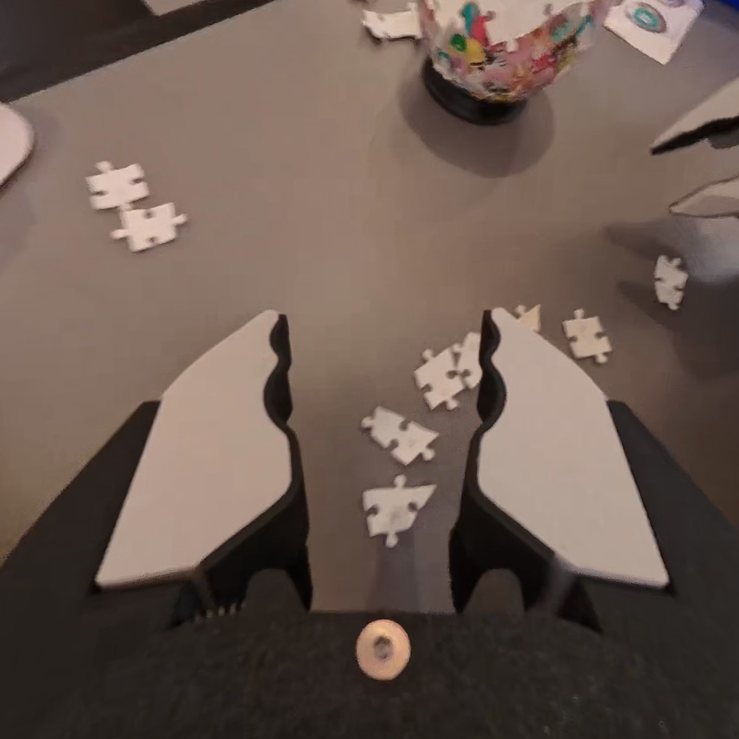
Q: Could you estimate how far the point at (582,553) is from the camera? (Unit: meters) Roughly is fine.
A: About 0.06 meters.
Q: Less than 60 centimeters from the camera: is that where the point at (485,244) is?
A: Yes
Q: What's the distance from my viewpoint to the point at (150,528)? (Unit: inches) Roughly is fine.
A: Looks like 3 inches.
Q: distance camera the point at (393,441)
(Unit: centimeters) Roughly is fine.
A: Estimated at 26 centimeters.
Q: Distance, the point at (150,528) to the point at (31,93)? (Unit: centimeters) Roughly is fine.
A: Around 35 centimeters.
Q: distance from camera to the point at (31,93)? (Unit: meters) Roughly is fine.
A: The camera is 0.29 meters from the point at (31,93).
